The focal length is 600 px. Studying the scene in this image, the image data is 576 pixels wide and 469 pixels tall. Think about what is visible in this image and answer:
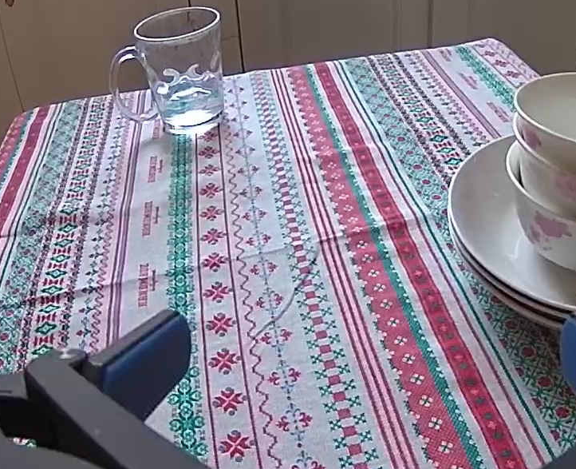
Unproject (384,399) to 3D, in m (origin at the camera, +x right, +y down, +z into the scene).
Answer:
(0.048, 0.086, 0.299)

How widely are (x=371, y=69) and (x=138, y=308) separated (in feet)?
1.23

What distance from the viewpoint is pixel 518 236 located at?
13.97 inches

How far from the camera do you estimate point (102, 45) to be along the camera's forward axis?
41.34 inches

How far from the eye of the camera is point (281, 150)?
0.50 metres

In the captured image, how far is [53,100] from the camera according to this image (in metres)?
1.10

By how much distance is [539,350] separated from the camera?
305 millimetres

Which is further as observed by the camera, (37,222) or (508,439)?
(37,222)

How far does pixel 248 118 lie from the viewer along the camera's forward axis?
0.55 m

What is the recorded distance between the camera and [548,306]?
0.908ft

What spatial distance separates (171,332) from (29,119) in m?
0.55

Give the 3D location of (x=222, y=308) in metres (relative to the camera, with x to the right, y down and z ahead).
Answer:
(-0.041, 0.046, 0.366)

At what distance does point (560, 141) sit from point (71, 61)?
101.2 centimetres

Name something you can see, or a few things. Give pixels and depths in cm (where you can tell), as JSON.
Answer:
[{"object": "glass mug", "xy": [180, 75]}, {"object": "striped tablecloth", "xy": [288, 216], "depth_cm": 43.0}]

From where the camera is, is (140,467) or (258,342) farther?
(258,342)

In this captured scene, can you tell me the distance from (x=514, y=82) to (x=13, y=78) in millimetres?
936

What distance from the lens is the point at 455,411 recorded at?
0.935 ft

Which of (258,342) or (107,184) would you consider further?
(107,184)
